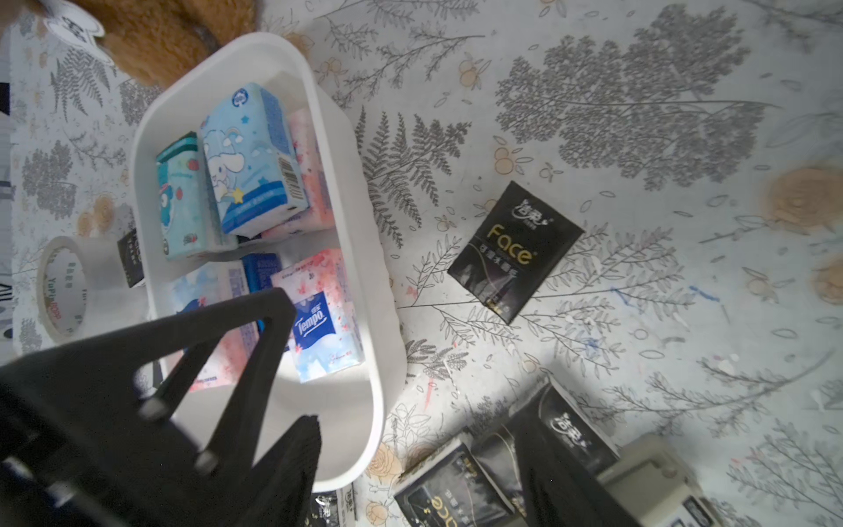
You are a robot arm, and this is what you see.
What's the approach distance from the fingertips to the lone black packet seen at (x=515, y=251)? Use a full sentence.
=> The forward offset of the lone black packet seen at (x=515, y=251) from the gripper's fingertips along the gripper's pointing direction is 3.4 in.
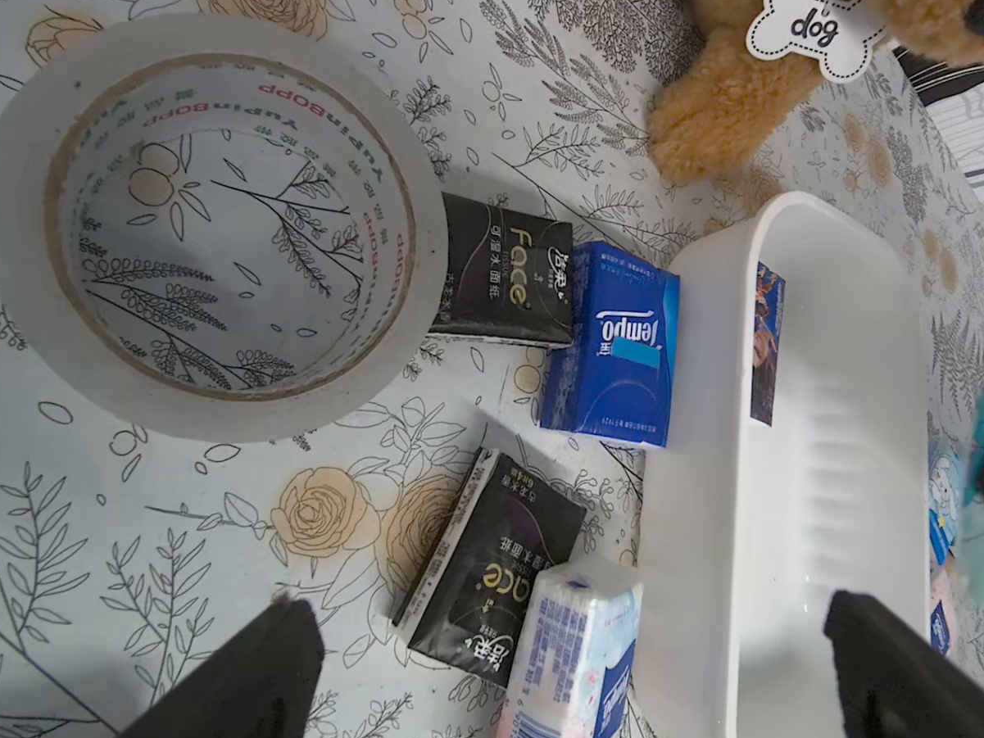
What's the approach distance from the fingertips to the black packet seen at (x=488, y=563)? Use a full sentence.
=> The forward offset of the black packet seen at (x=488, y=563) from the gripper's fingertips along the gripper's pointing direction is 2.7 in.
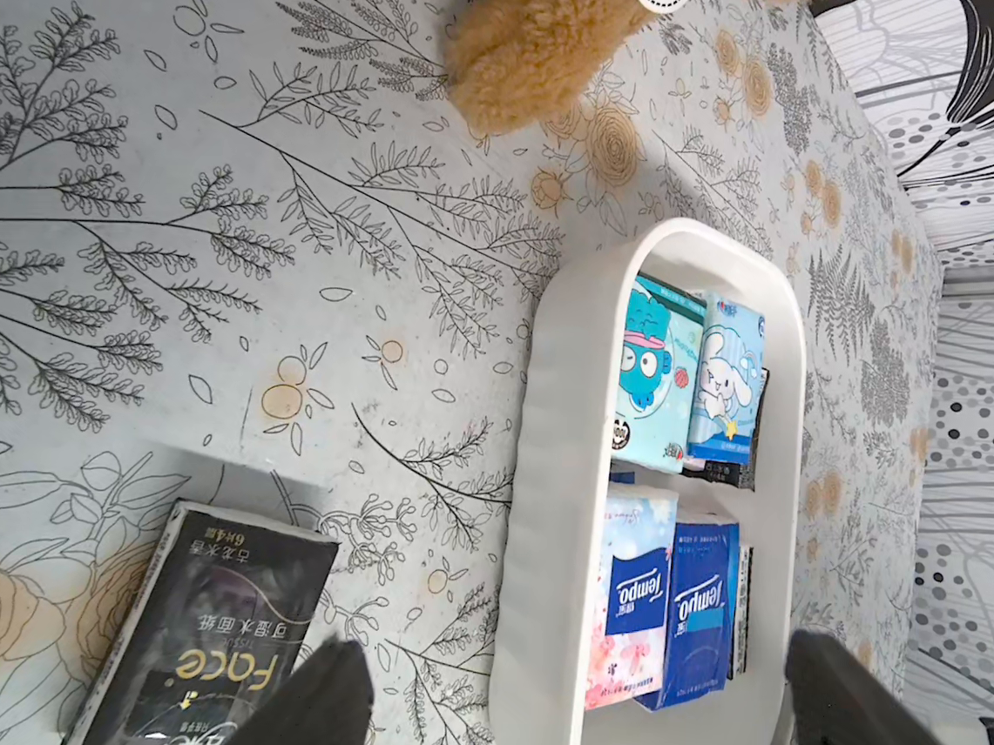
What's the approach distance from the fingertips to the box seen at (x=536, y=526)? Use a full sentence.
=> The forward offset of the box seen at (x=536, y=526) from the gripper's fingertips along the gripper's pointing direction is 4.7 in.
